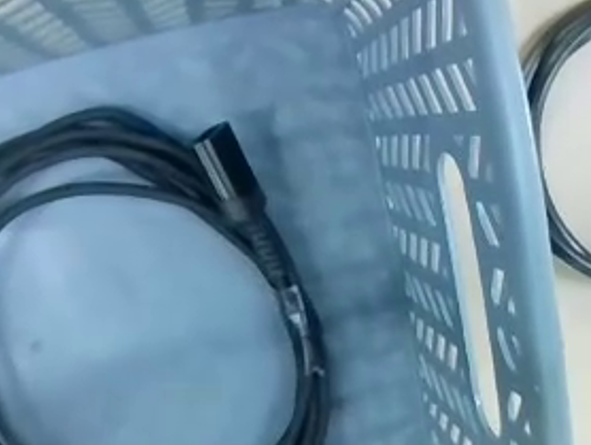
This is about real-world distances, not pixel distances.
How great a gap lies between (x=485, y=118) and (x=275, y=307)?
0.139m

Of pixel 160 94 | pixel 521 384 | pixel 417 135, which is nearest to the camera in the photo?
pixel 521 384

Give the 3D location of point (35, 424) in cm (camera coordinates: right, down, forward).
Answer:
(-10.4, 7.7, 28.7)

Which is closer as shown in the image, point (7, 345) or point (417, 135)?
point (417, 135)

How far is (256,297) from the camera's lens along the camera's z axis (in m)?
0.289

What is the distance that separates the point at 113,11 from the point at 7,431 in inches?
6.66

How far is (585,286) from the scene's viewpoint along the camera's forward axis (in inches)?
11.96

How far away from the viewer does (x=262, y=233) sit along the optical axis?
274mm

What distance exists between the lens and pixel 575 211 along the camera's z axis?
0.300 metres

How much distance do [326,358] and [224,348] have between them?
4.0 cm

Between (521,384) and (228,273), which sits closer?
(521,384)

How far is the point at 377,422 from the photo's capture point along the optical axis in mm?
298

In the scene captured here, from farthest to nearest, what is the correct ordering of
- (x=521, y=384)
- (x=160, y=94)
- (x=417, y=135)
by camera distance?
(x=160, y=94) > (x=417, y=135) > (x=521, y=384)

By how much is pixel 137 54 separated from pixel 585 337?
212 mm

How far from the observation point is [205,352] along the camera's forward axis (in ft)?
0.952

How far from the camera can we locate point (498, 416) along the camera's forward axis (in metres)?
0.208

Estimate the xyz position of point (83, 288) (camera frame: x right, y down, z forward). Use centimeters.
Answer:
(-8.0, 2.3, 28.3)

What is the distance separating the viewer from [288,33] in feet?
0.912

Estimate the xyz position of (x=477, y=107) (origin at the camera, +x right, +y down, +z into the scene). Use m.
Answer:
(0.042, -0.027, 0.175)

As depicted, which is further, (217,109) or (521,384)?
(217,109)

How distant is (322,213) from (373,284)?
3.3cm

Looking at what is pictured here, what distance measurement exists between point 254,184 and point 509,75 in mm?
128

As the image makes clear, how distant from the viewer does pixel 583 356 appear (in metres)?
0.307
